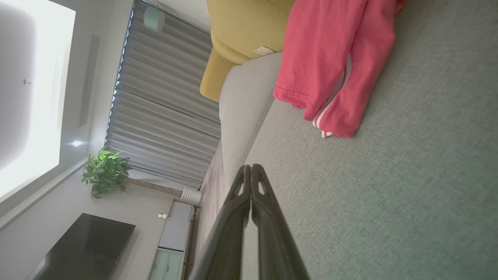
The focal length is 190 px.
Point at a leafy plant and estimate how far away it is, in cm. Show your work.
Position in the image: (107, 167)
Edge pixels: (99, 198), (111, 152)
Apparent size = sqrt((111 - 99)^2 + (198 - 152)^2) = 48 px
Physical size ≈ 77.6 cm
Distance = focal length * physical size / apparent size = 190 * 77.6 / 48 = 307.2 cm
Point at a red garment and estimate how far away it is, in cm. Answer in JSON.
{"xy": [336, 27], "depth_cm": 17.8}
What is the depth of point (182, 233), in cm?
267.5
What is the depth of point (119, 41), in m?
3.036
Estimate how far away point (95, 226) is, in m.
2.404
